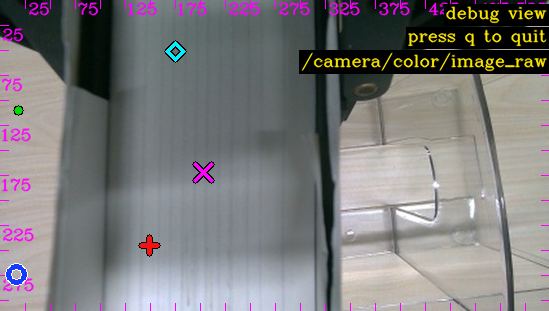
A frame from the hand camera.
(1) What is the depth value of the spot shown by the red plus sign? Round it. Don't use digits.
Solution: Six centimetres.
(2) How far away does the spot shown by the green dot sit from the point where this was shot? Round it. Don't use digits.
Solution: Twenty-six centimetres.
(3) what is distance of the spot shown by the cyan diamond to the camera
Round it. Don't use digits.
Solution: Six centimetres.
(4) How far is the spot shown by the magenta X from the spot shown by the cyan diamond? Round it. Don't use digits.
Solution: Three centimetres.
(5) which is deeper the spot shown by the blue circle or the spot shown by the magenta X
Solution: The spot shown by the blue circle.
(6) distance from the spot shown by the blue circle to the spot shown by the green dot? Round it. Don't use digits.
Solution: Fifteen centimetres.
